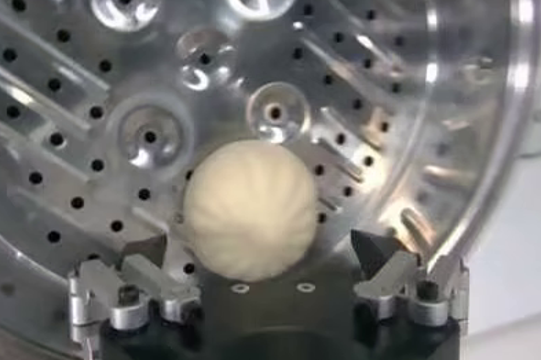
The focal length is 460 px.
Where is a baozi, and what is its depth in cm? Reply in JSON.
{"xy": [248, 212], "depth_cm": 22.0}
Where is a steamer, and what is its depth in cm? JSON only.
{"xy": [46, 43], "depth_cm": 22.4}
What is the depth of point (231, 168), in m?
0.226
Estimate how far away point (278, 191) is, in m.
0.223
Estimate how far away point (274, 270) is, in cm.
22.7
